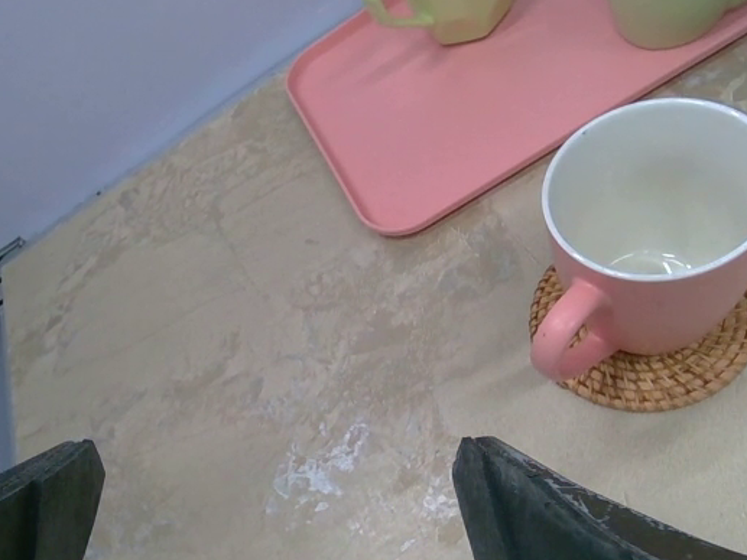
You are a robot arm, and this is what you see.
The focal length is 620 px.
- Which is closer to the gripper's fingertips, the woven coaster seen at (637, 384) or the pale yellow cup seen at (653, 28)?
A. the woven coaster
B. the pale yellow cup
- A
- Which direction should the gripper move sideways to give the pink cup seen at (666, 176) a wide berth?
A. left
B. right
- A
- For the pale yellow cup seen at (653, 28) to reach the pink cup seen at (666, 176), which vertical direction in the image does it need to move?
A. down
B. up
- A
